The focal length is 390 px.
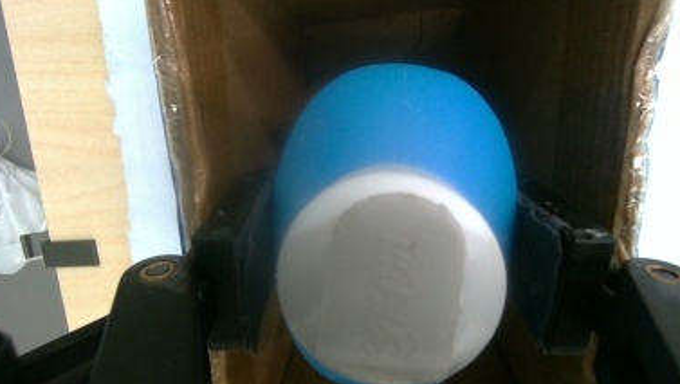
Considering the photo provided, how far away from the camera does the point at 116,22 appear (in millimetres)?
248

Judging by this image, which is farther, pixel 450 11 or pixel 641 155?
pixel 450 11

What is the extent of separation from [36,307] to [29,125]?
1067 millimetres

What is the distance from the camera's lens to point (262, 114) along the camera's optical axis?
0.138 metres

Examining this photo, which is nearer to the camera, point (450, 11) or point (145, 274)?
point (145, 274)

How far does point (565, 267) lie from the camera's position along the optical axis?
0.229 feet

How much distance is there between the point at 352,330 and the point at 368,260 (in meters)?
0.014

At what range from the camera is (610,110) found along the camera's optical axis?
0.281 feet

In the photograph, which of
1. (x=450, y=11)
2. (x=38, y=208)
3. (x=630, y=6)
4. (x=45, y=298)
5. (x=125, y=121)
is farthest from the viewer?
(x=45, y=298)

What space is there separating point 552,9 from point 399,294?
96 millimetres

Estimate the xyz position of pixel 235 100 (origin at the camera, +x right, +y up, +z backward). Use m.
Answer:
(-0.030, 0.027, -0.113)

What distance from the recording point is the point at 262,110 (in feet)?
0.453

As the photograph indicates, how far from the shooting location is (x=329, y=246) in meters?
0.069

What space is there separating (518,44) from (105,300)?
1.082 ft

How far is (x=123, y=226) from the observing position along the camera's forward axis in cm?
28.8

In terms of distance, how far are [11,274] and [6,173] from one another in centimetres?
29.4

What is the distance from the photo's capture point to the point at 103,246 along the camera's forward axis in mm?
295

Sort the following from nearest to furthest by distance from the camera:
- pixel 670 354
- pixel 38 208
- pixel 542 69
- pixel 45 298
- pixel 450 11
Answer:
pixel 670 354, pixel 542 69, pixel 450 11, pixel 38 208, pixel 45 298

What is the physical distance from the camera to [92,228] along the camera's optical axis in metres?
0.293

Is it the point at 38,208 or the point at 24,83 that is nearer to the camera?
the point at 24,83

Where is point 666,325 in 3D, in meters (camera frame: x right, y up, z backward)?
(0.047, -0.019, -0.056)

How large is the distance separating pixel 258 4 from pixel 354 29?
0.335 feet

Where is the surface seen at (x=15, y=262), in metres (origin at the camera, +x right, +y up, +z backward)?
(-0.835, -0.181, -1.009)
